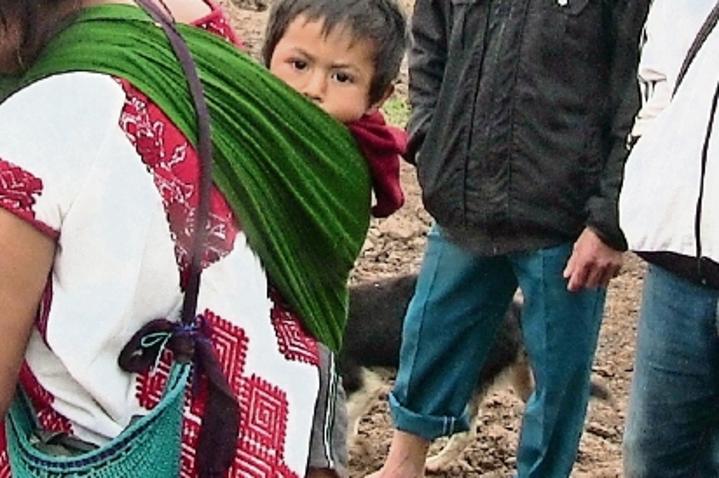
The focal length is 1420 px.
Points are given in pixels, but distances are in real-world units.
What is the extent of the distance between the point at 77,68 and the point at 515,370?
287 centimetres

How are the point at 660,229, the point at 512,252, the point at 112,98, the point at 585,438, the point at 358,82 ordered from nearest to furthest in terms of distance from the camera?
the point at 112,98
the point at 358,82
the point at 660,229
the point at 512,252
the point at 585,438

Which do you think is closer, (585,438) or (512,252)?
(512,252)

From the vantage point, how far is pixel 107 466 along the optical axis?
1663 millimetres

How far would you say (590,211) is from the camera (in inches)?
126

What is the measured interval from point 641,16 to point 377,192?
54.2 inches

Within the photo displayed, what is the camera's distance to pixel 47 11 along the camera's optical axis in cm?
174

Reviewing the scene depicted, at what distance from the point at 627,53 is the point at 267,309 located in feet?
5.44

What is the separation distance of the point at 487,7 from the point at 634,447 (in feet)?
3.50

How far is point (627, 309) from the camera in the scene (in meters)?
5.34

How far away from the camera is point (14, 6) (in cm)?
171

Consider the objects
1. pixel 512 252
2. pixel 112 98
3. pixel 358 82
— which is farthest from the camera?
pixel 512 252

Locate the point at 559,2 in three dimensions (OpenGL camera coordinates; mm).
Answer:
(456, 539, -3226)

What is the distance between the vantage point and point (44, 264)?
1647 millimetres

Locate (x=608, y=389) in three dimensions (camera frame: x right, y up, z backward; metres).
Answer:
(0.80, -0.49, -4.69)

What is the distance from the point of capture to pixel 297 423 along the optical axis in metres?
1.86

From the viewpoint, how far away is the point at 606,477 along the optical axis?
13.8 feet

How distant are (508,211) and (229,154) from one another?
5.50ft

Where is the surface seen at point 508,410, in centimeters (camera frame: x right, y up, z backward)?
(48, -55, -468)

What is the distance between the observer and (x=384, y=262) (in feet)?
19.3

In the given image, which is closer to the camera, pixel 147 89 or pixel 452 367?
pixel 147 89

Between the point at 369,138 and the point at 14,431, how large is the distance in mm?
636

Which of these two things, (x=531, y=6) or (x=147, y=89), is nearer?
(x=147, y=89)
